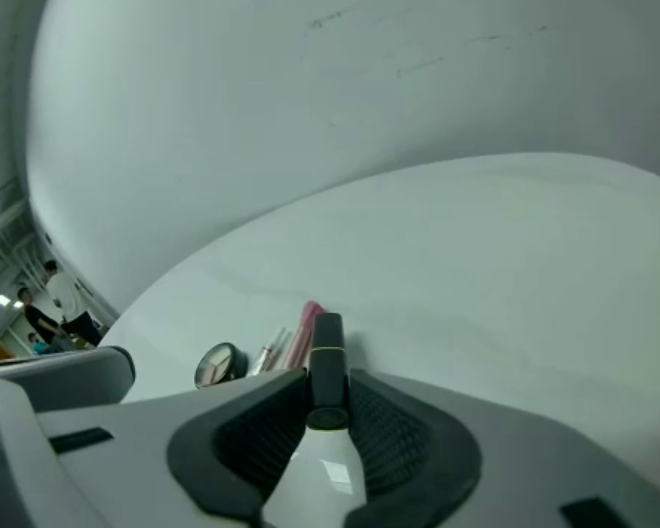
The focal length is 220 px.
How much more depth does the point at (294, 248) have than the point at (273, 335)? [mm] No need to be exact. 127 mm.
Is the point at (521, 174) nearer the camera than the black tube at (327, 340) is? (yes/no) No.
Along the optical axis, what's the offset from the point at (398, 337) to the point at (243, 126)? [mm] No need to be exact. 314 mm.
Distance of the point at (460, 171) from the lens? [mm] No need to be exact. 292 mm.
Depth estimate for the point at (298, 467), please. [mm] No need to be exact. 105 mm.
what's the real distance the black tube at (327, 340) to the point at (273, 335)
[mm] No need to be exact. 91 mm.
How far is it from the point at (460, 171) over to the point at (298, 467)? [mm] No need to be exact. 384 mm.
